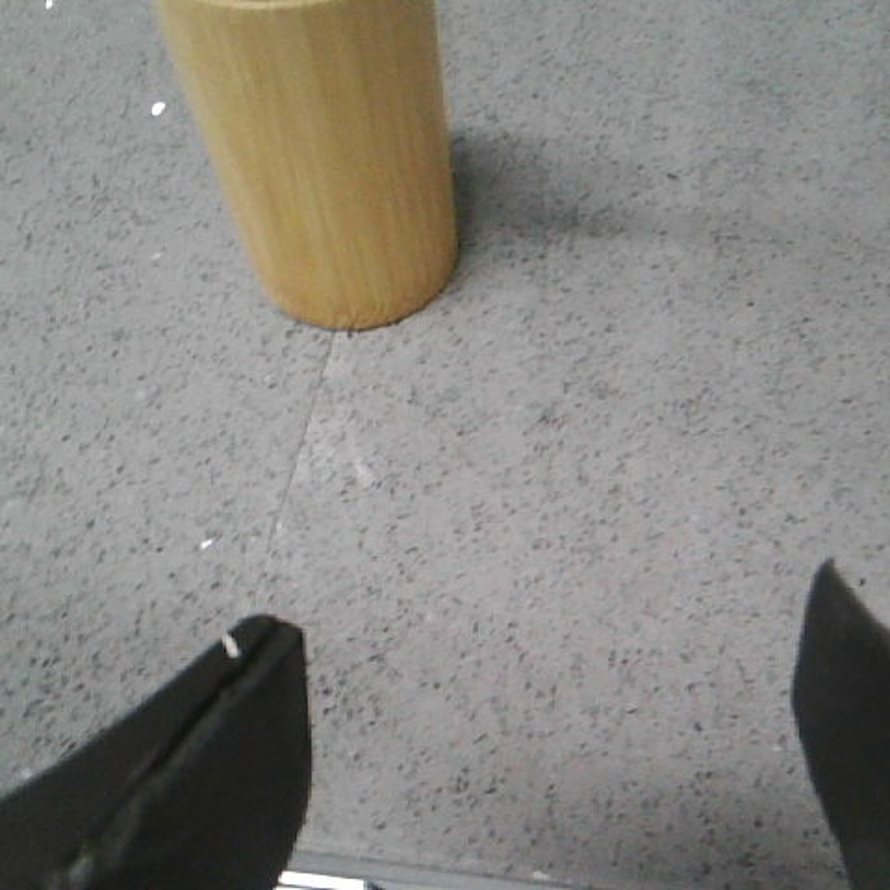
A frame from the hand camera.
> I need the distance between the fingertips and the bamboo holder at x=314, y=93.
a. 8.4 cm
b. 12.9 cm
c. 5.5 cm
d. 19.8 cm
d
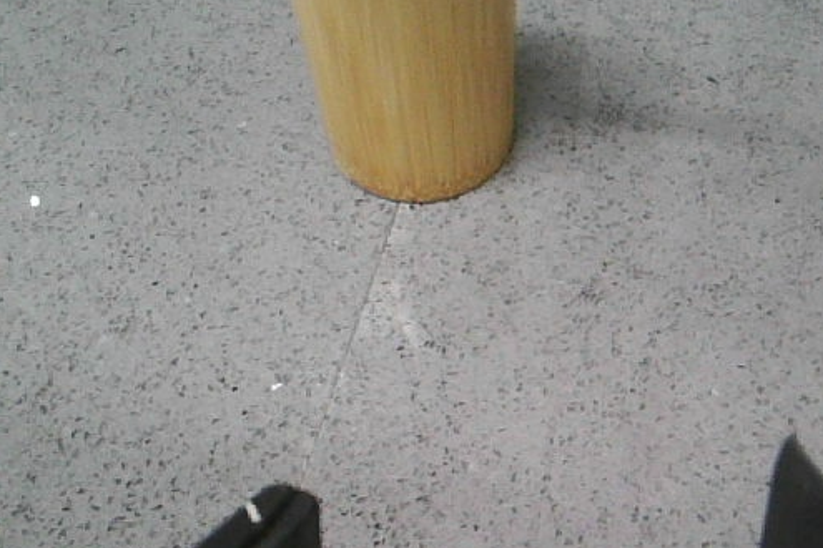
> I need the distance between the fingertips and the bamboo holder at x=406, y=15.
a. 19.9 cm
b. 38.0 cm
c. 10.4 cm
a
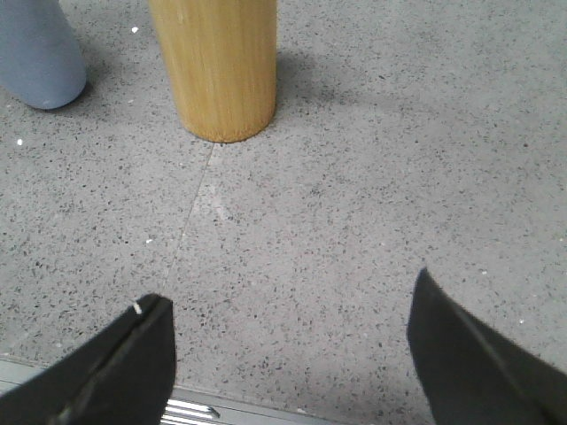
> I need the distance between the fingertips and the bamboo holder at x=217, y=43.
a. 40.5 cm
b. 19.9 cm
b
